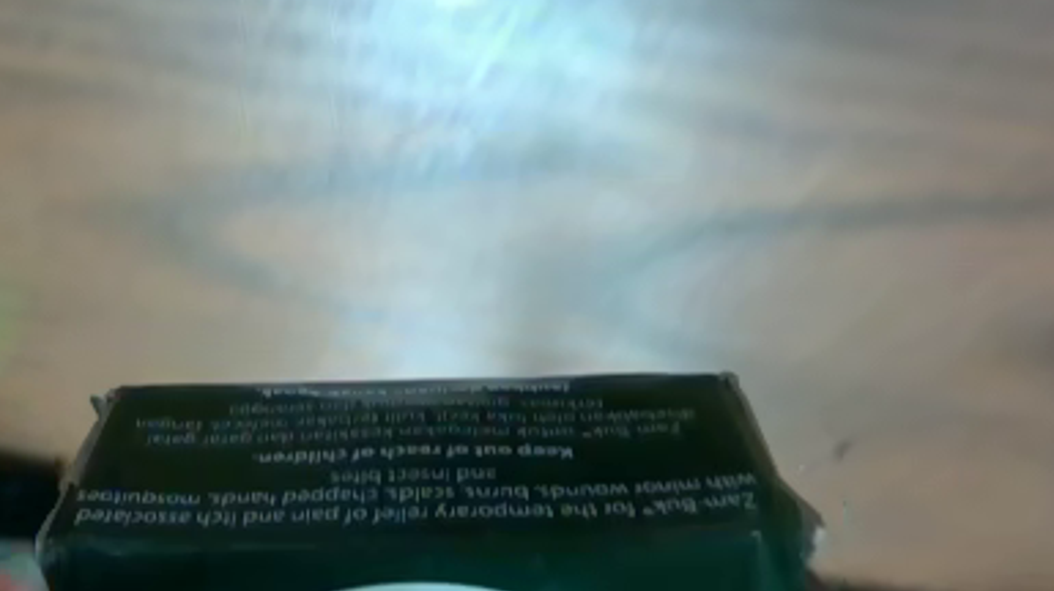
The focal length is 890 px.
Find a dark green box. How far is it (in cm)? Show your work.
Position in the image: (420, 548)
Opposite edges: (47, 584), (800, 584)
Span in the image = 800 − 47 = 753 px
True span ≈ 5.6 cm
Depth = focal length × true span / span in the image = 890 × 5.6 / 753 = 6.6 cm
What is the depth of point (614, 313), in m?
0.19
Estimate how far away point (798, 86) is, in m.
0.14
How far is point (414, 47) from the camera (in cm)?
14.4
